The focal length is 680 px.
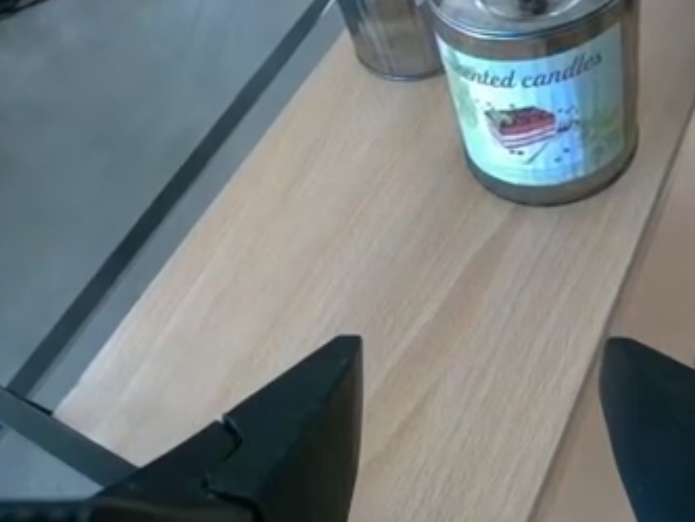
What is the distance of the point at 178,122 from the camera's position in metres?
2.116

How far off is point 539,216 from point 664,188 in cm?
5.4

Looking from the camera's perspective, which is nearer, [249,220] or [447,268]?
[447,268]

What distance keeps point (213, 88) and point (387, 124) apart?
192.9 centimetres

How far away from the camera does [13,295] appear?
1.896 meters

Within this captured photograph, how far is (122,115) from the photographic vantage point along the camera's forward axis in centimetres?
221.5

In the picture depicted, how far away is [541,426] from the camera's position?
0.781ft

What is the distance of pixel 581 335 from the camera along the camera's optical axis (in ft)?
0.816

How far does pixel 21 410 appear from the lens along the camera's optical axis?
0.269 m

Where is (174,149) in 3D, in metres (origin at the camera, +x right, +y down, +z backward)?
(-0.500, -0.329, -2.044)

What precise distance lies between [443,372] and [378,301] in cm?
4.2

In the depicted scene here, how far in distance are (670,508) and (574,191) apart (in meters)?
0.212

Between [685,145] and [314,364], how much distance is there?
45.2 cm

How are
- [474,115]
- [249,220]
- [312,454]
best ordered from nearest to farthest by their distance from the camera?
[312,454]
[474,115]
[249,220]

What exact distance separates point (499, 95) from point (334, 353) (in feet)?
0.567

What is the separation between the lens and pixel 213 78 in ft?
7.192

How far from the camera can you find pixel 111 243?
74.78 inches

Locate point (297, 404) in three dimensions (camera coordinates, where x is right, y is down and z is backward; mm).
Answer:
(-6, 17, -81)

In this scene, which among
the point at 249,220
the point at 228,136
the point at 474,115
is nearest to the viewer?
the point at 474,115

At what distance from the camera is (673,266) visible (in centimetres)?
41.4

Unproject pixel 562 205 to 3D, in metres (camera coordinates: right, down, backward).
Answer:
(0.092, -0.024, -0.280)

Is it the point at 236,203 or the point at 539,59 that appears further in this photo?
the point at 236,203

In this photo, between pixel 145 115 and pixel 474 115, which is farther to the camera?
pixel 145 115
